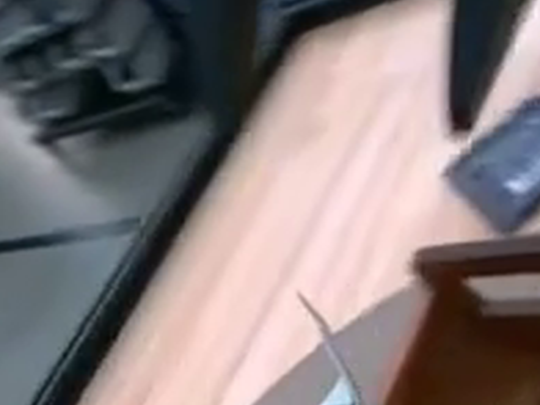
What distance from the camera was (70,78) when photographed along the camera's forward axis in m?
3.259

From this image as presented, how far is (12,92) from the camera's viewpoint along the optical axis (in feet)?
11.513

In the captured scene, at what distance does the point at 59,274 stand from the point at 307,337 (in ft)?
8.273

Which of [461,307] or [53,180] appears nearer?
[461,307]

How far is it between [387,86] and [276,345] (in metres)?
0.205

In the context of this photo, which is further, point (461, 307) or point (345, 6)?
point (345, 6)

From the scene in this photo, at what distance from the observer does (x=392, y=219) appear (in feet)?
1.545

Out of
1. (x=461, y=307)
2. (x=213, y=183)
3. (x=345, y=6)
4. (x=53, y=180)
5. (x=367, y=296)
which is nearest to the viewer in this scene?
(x=461, y=307)

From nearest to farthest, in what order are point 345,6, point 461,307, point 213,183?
point 461,307 < point 213,183 < point 345,6

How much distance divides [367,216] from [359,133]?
87 mm

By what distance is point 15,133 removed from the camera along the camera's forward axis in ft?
14.053

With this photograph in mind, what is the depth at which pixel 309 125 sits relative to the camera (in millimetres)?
609

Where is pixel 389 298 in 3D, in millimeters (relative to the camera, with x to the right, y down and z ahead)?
(57, 47, 425)

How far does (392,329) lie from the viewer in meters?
0.406

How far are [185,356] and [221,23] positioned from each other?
36.8 cm

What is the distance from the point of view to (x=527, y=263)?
294 millimetres

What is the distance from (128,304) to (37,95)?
9.882 ft

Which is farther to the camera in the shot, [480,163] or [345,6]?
[345,6]

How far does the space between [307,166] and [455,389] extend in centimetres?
26.4

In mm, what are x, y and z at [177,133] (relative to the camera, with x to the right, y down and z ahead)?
(-312, -226, 3077)

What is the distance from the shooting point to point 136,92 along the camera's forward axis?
3.140 meters

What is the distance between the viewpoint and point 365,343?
412 mm

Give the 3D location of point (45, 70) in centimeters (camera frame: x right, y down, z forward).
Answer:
(-80.5, -46.6, 328.5)
